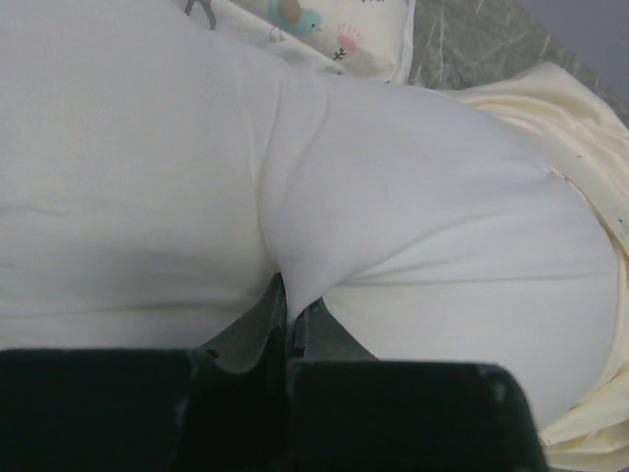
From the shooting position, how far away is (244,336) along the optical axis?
0.087 metres

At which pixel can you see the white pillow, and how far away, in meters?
(147, 177), 0.169 meters

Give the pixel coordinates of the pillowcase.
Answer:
[580,128]

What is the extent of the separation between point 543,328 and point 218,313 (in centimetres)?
17.6

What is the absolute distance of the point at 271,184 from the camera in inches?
7.15

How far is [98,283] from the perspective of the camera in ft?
0.532

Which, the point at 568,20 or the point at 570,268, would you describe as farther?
the point at 568,20

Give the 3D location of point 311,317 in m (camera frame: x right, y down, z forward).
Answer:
(-0.001, 0.020, 0.101)

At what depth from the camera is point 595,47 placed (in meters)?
0.614

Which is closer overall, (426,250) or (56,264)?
(56,264)

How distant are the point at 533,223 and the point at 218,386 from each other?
22.3 centimetres

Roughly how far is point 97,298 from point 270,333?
4.35 inches

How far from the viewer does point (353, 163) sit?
0.621ft

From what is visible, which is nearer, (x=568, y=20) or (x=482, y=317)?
(x=482, y=317)

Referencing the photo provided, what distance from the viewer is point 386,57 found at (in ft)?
1.055

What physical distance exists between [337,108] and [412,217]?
0.070 metres

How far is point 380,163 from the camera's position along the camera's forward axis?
19.3cm

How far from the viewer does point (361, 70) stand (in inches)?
12.89

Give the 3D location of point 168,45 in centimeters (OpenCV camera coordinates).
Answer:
(-7.0, -9.3, 18.4)
